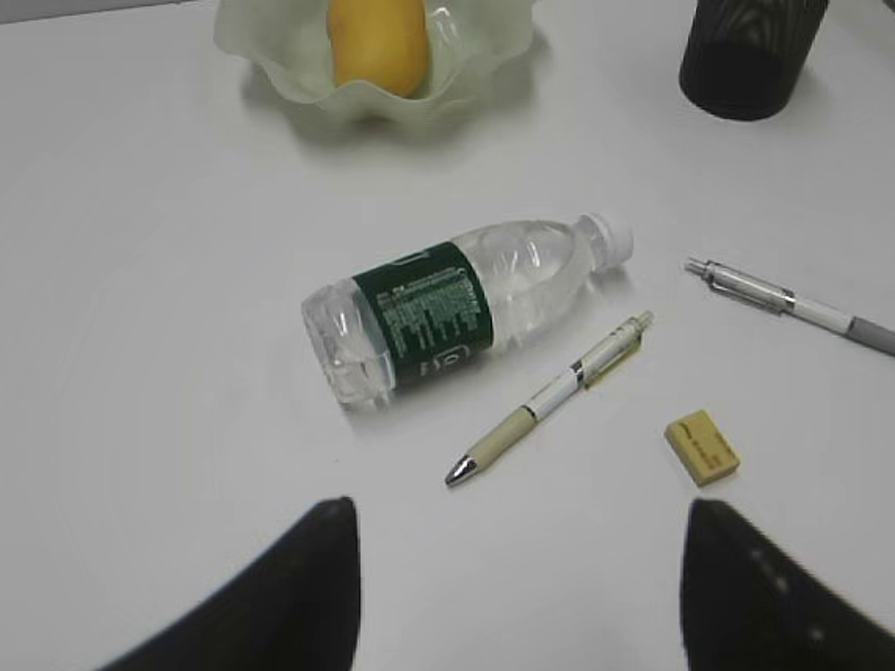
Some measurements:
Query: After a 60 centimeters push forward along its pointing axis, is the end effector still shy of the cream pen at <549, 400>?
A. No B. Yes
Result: A. No
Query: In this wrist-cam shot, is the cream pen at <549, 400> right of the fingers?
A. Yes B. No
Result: A. Yes
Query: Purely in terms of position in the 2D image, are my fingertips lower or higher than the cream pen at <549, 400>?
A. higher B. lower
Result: B. lower
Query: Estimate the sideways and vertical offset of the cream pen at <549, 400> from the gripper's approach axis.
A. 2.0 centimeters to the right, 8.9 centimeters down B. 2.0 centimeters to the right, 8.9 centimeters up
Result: A. 2.0 centimeters to the right, 8.9 centimeters down
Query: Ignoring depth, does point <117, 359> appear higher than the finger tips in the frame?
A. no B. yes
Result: B. yes
